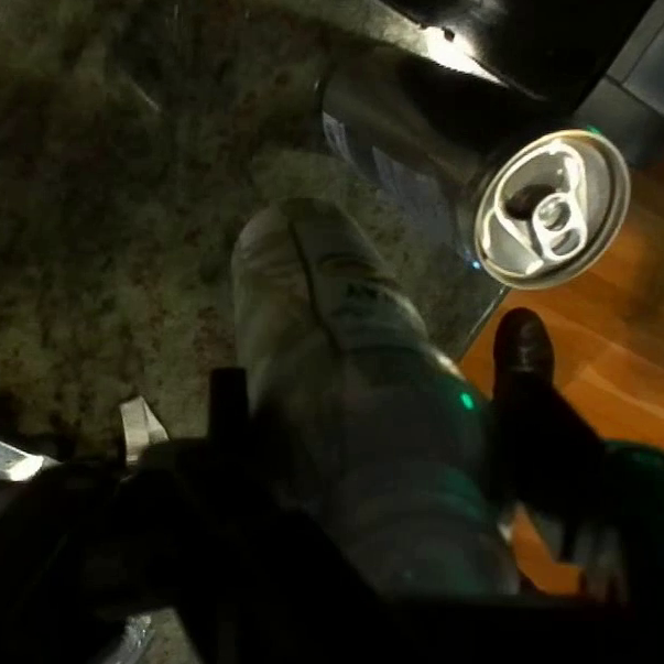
The span of the can at (508,180) from edge to edge is 5.8 cm.
The can at (508,180) is at a depth of 25.8 cm.
